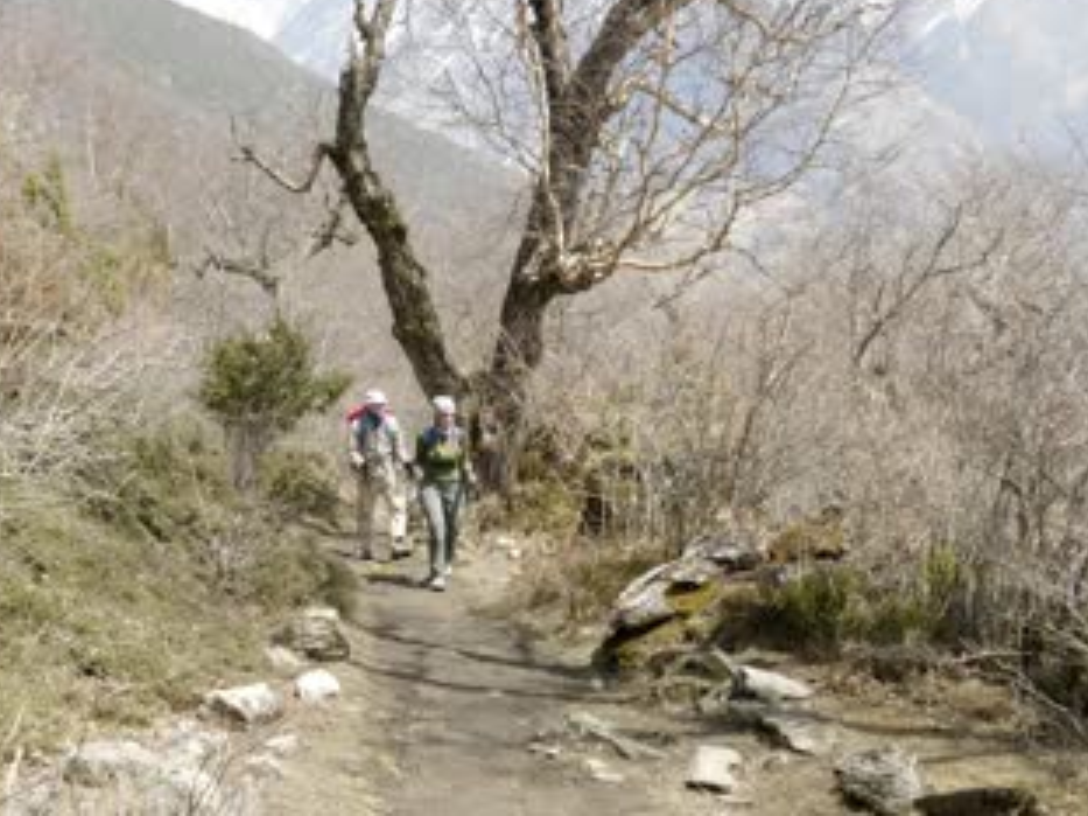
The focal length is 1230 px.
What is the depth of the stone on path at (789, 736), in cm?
656.6
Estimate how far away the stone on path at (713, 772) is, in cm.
631.2
